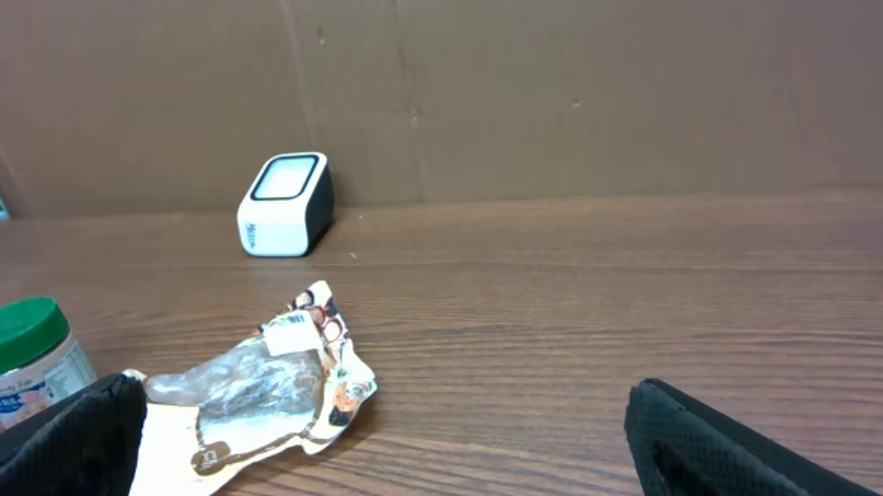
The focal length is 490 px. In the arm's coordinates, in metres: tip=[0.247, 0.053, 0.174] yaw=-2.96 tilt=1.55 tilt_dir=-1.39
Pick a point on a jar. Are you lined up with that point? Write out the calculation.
Jar: pixel (17, 350)
Where the gripper would land if it went straight down: below the picture
Offset right in the picture ≈ -0.287 m
Offset up in the picture ≈ 0.195 m
Picture right, in the arm's axes = (cos(yaw), sin(yaw)) = (cos(-2.96), sin(-2.96)) = (-0.984, -0.181)
Picture up, in the arm's axes = (-sin(yaw), cos(yaw)) = (0.181, -0.984)
Move = offset right × picture right + offset up × picture up = -0.287 × (-0.984, -0.181) + 0.195 × (0.181, -0.984) = (0.318, -0.140) m
New position = tip + move = (0.247, 0.053) + (0.318, -0.140) = (0.565, -0.087) m
Length of the move = √(0.318² + (-0.140)²) = 0.347 m
Lined up (within 0.02 m)? 0.347 ≥ 0.02, so no
